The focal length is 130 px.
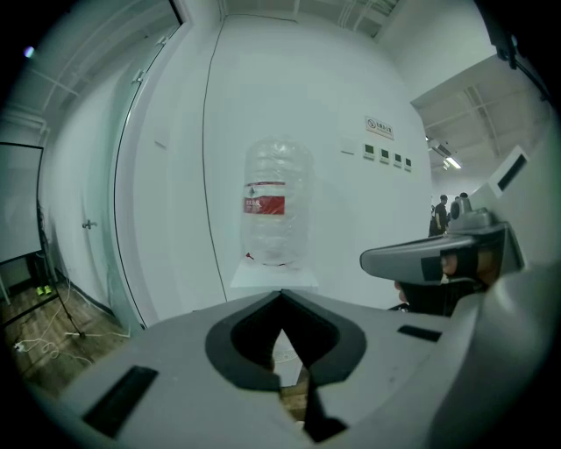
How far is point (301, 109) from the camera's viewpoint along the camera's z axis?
583 millimetres

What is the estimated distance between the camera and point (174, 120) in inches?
18.89

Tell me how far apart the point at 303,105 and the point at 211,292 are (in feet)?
3.73

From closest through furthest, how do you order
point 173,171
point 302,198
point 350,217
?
point 302,198 < point 173,171 < point 350,217

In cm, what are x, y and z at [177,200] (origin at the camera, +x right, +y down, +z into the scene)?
(-50.1, -11.9, 54.2)

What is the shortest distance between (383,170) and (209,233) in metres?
1.08

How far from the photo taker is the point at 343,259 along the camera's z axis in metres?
0.71

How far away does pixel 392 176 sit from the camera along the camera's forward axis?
0.71 metres

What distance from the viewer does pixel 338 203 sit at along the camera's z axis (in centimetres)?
67.4

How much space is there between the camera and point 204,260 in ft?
1.94

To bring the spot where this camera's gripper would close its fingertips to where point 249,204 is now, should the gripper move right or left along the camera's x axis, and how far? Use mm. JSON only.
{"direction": "left", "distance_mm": 111}

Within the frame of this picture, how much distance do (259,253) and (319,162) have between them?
541mm

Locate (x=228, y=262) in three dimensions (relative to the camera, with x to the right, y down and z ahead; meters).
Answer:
(-0.256, 0.184, 0.606)

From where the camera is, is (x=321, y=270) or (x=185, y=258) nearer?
(x=185, y=258)

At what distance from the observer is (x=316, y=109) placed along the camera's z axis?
1.947 ft

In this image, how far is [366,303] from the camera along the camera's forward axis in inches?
31.01

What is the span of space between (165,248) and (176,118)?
695mm

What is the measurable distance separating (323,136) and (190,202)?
761 mm

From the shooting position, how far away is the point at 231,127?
1.778 ft

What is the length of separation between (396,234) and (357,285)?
1.502ft

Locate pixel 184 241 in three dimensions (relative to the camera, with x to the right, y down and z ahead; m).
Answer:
(-0.477, 0.083, 0.568)

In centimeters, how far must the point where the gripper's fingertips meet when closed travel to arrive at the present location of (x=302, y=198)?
34.1

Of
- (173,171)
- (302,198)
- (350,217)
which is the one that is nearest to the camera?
(302,198)

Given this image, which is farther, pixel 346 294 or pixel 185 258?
pixel 346 294

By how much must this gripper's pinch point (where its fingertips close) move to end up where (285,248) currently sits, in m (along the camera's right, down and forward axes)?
(0.006, 0.022, 0.302)

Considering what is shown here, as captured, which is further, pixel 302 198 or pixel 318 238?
pixel 318 238

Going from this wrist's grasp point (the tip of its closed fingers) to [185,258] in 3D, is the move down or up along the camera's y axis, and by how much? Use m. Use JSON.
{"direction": "down", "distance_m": 0.117}
